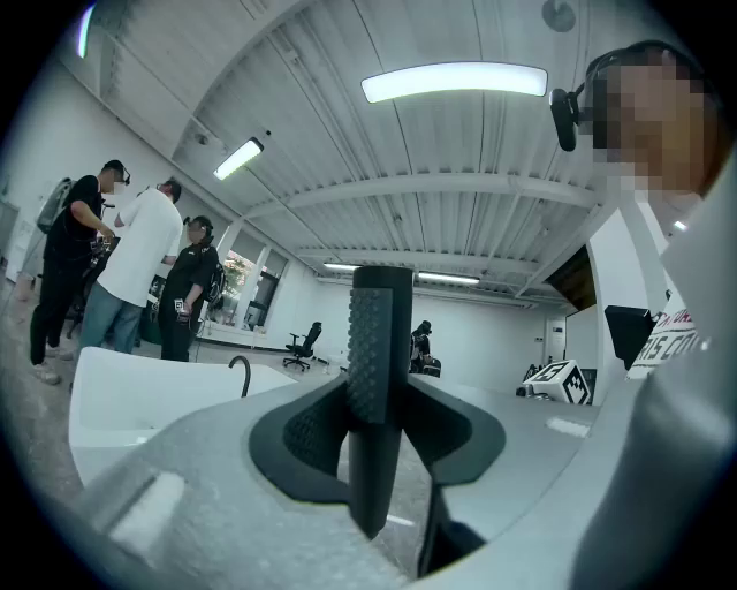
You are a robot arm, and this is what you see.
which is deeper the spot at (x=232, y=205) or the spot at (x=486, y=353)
The spot at (x=486, y=353).
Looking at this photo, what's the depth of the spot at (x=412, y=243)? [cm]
307 centimetres.
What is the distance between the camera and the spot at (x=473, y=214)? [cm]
198 centimetres.
